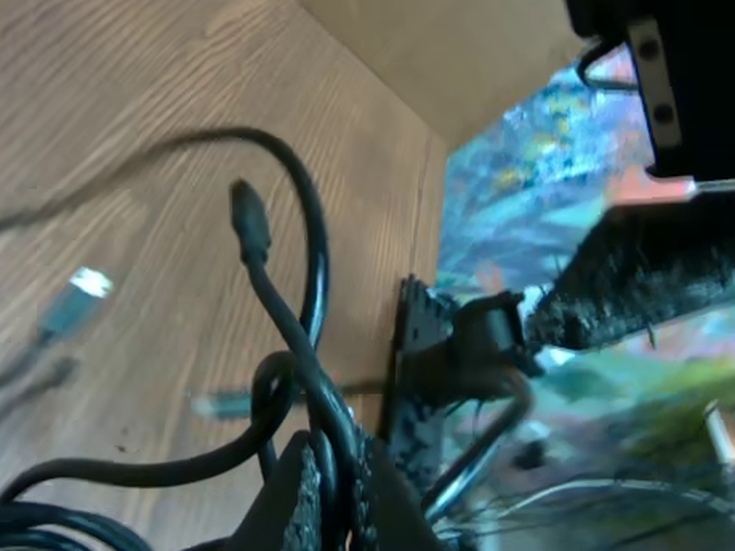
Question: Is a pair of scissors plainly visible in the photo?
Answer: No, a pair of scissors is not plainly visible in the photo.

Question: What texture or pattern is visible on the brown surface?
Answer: Streaked wood grain

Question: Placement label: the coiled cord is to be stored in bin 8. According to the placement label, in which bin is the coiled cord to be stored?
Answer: The coiled cord is to be stored in bin 8.

Question: What distance separates the silvery USB-like plug located at [77, 300] from the camera, in millimetres? Use a full sentence.
Answer: The distance between the lens and the silvery USB-like plug located at [77, 300] is 381 mm.

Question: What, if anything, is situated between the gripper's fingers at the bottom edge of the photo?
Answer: Black cables are situated between the gripper's fingers.

